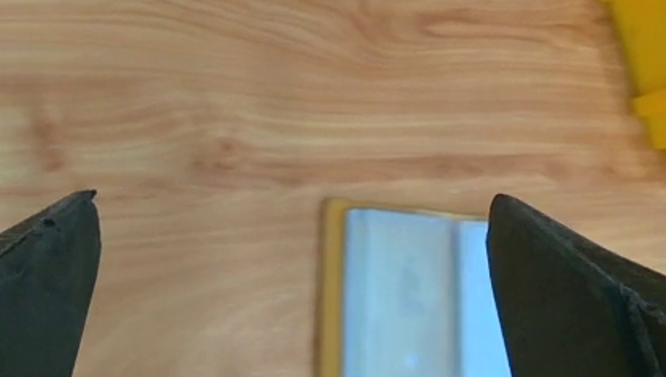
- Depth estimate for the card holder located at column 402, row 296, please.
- Maybe 38.5 centimeters.
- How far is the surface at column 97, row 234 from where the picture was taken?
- 14.6 centimeters, roughly.
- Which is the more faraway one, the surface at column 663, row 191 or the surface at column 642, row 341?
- The surface at column 663, row 191 is deeper.
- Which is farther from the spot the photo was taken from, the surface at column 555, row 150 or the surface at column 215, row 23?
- The surface at column 555, row 150 is farther.
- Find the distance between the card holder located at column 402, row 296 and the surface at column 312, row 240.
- Somewhere around 5.8 centimeters.
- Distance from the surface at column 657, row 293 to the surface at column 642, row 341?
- roughly 1.1 centimeters
